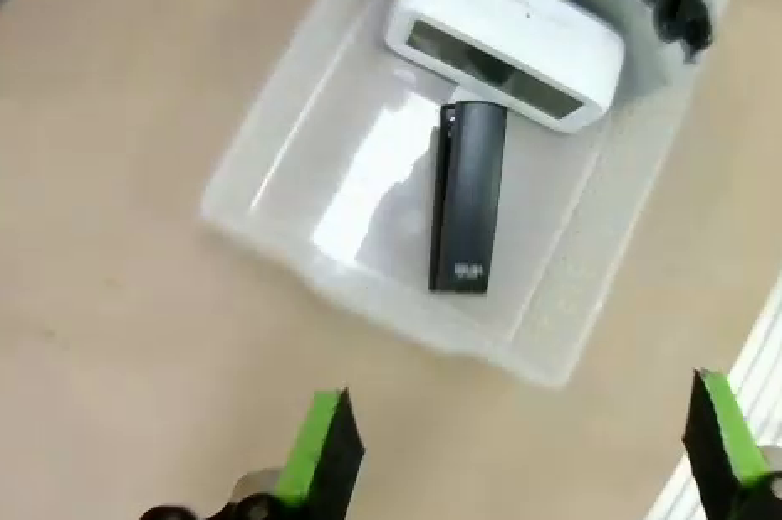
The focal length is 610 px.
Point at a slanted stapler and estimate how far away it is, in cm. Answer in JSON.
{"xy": [467, 198], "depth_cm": 35.3}
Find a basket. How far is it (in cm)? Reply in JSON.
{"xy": [358, 182], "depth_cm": 37.1}
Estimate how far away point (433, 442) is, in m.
0.38
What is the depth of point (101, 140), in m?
0.33
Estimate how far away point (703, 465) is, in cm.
11.8
